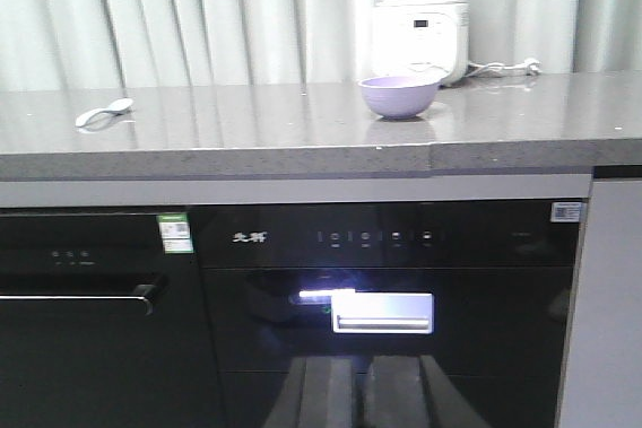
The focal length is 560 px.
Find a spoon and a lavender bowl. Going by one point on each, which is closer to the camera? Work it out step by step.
Spoon: pixel (119, 106), depth ≈ 109.6 cm
Lavender bowl: pixel (396, 97), depth ≈ 89.1 cm
Comparison: 89.1 < 109.6
Closer: lavender bowl
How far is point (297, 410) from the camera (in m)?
0.09
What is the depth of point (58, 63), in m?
1.48
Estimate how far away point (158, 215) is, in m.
0.87
